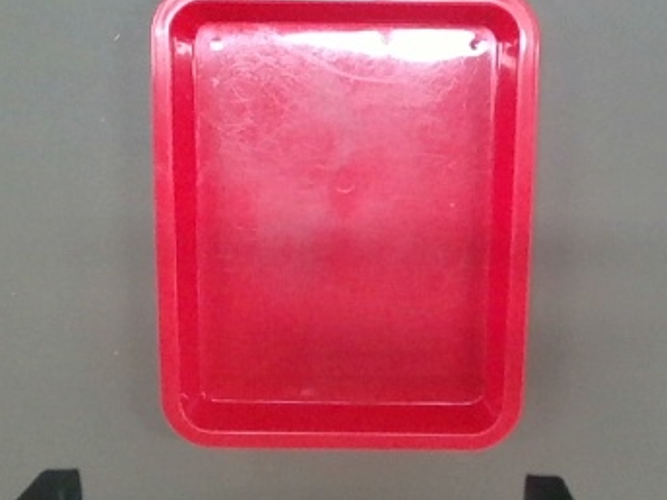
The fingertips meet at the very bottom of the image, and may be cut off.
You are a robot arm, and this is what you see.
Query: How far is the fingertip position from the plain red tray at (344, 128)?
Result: 40.1 centimetres.
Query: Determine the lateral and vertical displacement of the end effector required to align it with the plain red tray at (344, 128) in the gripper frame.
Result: 0.3 centimetres right, then 8.0 centimetres up.
